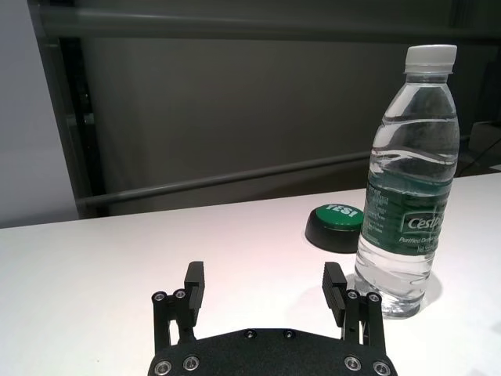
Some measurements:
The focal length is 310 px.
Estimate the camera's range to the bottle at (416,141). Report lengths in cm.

22.4 cm

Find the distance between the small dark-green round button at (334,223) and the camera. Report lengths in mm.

383 mm

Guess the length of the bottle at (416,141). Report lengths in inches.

8.8 in

